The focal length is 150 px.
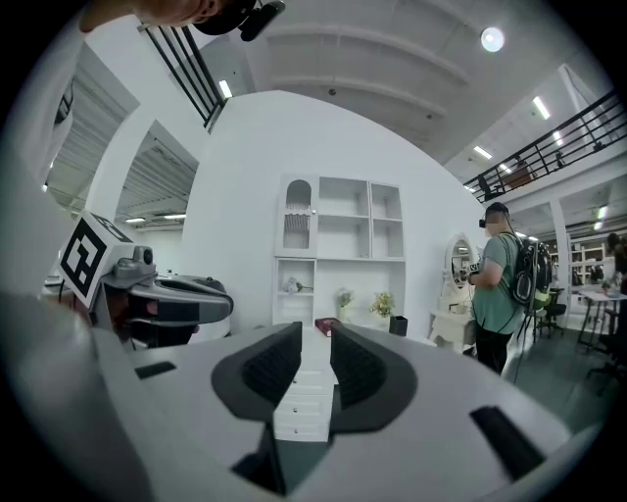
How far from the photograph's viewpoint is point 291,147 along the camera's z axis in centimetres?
30.8

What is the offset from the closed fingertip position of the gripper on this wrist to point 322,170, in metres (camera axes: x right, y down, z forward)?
(0.021, -0.248, 0.201)

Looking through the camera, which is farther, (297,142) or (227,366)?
(297,142)

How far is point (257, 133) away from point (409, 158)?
1.348 ft

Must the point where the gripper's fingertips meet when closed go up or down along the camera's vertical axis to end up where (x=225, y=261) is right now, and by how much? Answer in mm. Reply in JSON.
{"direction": "up", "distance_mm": 43}

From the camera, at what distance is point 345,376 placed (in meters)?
0.083

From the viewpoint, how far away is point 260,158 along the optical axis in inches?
11.93

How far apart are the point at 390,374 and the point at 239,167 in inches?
16.55

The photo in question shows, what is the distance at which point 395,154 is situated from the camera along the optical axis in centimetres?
32.3

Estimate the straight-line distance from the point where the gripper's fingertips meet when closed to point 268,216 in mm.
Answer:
251

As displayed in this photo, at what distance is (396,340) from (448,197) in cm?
46.4

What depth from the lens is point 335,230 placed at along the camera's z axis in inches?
11.92

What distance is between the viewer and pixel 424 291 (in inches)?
12.04

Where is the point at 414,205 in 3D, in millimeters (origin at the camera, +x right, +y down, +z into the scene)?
(242, -126, 317)

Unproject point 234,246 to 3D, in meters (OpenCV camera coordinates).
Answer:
(-0.172, -0.021, 0.288)

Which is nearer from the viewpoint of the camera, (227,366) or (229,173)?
(227,366)

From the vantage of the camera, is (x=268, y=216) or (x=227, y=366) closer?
(x=227, y=366)

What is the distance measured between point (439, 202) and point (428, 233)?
0.105 metres

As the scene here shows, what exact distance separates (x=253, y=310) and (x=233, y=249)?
0.433 feet

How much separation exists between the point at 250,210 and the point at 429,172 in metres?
0.480

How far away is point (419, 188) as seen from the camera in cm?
32.0

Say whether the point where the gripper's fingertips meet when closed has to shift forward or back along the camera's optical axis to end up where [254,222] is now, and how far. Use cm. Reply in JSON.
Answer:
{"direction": "forward", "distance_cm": 18.7}

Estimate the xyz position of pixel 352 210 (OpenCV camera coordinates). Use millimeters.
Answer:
(76, -99, 304)

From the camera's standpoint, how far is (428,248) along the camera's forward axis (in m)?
0.313

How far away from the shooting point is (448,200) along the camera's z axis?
0.323 metres
